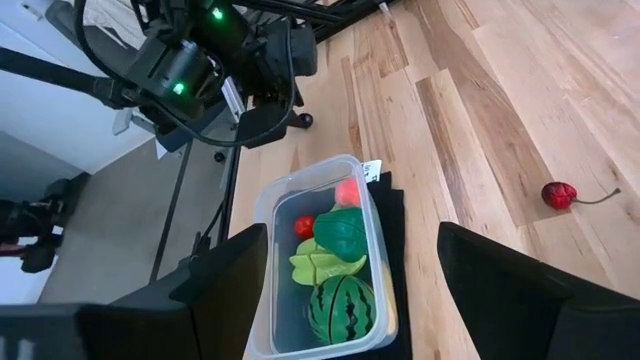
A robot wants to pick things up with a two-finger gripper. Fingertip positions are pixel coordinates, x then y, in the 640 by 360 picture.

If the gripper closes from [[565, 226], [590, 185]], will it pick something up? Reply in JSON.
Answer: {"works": false, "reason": "slips"}

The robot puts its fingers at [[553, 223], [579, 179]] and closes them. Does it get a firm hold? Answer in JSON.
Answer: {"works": true}

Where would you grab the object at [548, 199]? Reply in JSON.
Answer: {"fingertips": [[542, 216], [570, 178]]}

